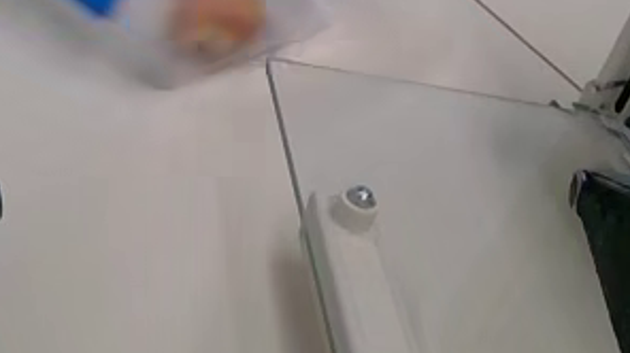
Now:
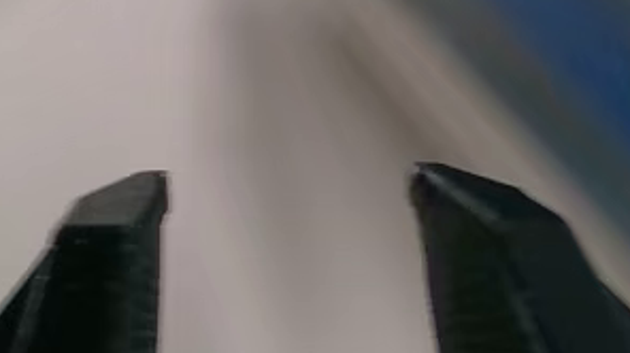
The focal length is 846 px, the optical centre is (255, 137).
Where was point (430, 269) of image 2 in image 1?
on the gripper
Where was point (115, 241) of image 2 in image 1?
on the gripper
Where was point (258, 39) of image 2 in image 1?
[525, 167]
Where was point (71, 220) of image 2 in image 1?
on the gripper
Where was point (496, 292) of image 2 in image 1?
on the gripper
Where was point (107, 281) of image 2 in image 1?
on the gripper
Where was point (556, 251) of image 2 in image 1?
on the gripper
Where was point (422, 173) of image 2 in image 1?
on the gripper
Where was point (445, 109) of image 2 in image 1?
out of view
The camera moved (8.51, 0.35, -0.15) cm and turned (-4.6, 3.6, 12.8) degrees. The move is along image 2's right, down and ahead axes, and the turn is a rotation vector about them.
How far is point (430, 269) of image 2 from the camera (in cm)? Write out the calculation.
Match in image 1: it moves with the camera, so can't triangulate
Estimated depth ≈ 9.2 cm
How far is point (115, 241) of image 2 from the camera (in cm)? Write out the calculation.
Match in image 1: it moves with the camera, so can't triangulate
Estimated depth ≈ 7.3 cm
